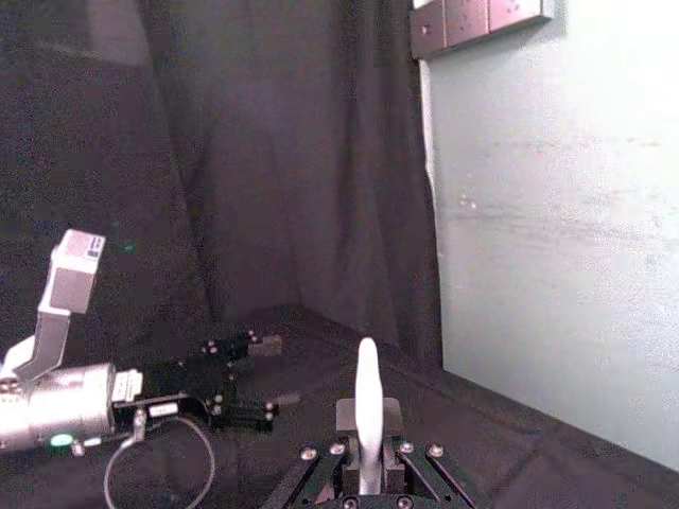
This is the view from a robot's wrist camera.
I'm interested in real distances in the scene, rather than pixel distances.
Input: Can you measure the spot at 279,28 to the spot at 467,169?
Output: 442 millimeters
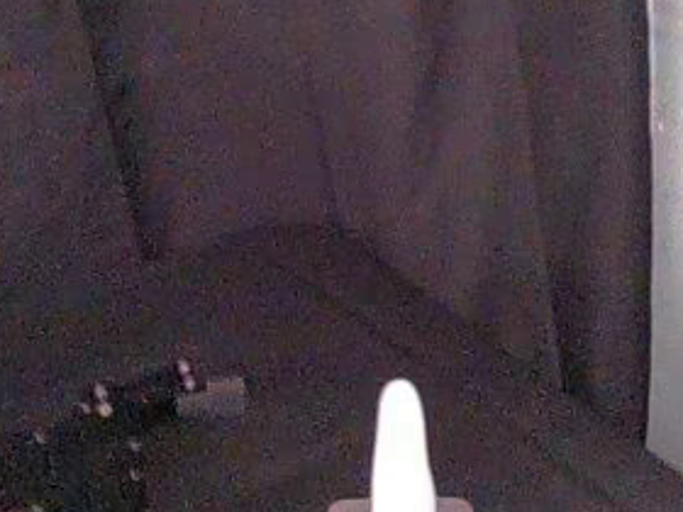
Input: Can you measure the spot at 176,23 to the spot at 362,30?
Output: 167 millimeters
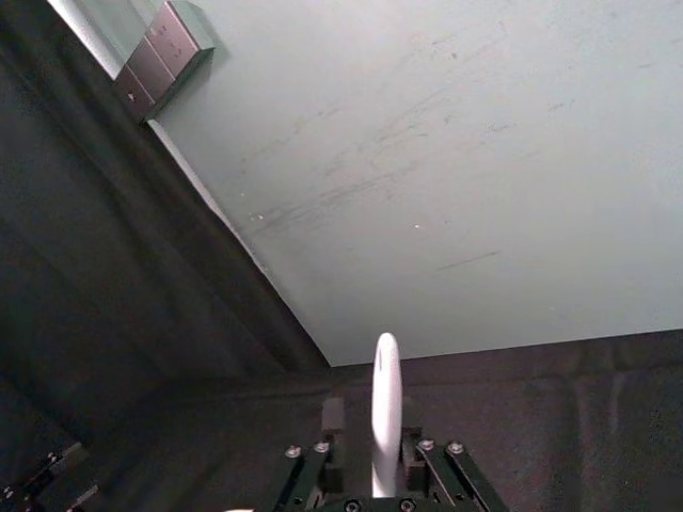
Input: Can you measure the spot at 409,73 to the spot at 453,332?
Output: 485 millimeters
